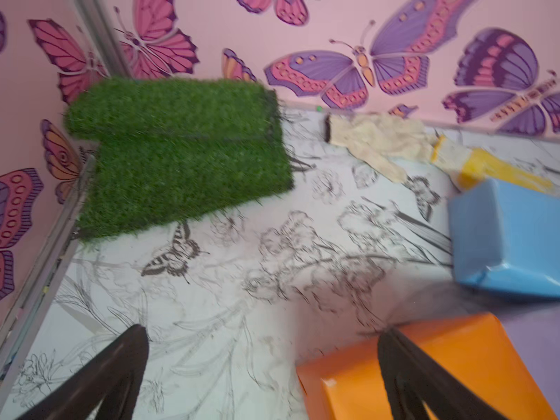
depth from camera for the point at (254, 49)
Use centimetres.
42.7 centimetres.
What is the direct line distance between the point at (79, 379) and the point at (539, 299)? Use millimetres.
458 millimetres.
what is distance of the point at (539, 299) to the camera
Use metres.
0.318 metres.
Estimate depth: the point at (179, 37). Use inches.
16.3 inches.
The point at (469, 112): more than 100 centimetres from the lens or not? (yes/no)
No.
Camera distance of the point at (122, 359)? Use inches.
2.9 inches.
